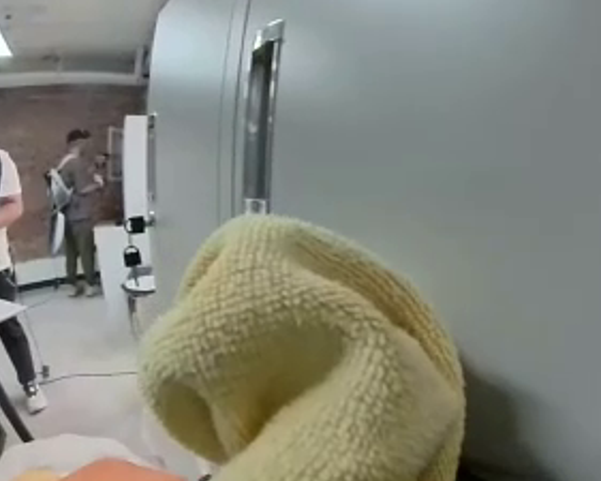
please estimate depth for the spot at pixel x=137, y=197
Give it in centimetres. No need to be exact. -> About 371 centimetres.
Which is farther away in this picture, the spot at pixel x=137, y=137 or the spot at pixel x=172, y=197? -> The spot at pixel x=137, y=137.
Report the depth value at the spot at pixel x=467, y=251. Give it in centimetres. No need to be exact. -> About 7 centimetres.
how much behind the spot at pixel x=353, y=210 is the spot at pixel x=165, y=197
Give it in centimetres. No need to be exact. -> About 27 centimetres.
